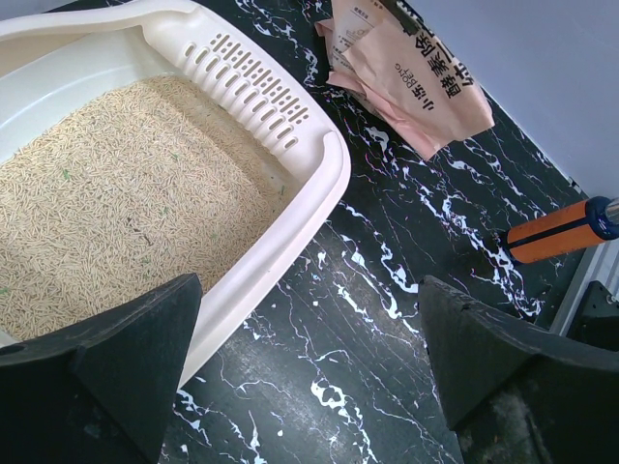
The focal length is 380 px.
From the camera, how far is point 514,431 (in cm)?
7.8

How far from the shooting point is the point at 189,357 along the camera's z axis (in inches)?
11.26

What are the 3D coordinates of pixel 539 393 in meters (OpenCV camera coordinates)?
(0.043, 0.030, 0.070)

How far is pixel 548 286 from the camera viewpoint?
570 millimetres

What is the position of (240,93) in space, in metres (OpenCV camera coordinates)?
(-0.069, -0.139, 0.368)

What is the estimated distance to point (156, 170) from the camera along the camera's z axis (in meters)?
0.386

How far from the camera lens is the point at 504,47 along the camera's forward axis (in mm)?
653

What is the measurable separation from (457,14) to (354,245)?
0.493 metres

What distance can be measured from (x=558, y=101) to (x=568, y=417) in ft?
2.498

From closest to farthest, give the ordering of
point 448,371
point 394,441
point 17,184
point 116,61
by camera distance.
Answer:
point 448,371 < point 17,184 < point 116,61 < point 394,441

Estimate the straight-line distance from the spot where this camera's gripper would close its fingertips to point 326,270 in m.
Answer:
0.297

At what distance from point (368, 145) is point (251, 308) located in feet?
1.010

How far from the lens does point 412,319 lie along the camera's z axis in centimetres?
46.6

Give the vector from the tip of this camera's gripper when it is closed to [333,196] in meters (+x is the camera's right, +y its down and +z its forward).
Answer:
(0.024, -0.058, 0.224)

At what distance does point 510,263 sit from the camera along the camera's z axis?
1.819ft

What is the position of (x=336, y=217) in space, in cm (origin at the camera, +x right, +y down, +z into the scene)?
(3.1, -2.2, 47.1)

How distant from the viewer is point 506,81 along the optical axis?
68.4cm

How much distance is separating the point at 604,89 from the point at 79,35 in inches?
29.15

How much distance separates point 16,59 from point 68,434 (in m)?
0.341

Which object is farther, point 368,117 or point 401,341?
point 368,117

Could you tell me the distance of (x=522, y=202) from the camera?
60.6 centimetres

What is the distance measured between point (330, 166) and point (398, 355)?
239 millimetres

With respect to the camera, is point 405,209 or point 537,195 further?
point 537,195

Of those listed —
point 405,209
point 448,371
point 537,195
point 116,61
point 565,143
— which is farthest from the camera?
point 565,143

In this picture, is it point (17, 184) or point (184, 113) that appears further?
point (184, 113)

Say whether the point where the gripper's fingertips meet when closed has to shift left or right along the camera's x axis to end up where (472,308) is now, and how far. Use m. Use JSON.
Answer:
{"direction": "right", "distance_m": 0.047}

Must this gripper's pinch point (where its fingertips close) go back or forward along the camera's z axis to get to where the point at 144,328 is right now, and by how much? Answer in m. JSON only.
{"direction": "back", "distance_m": 0.048}
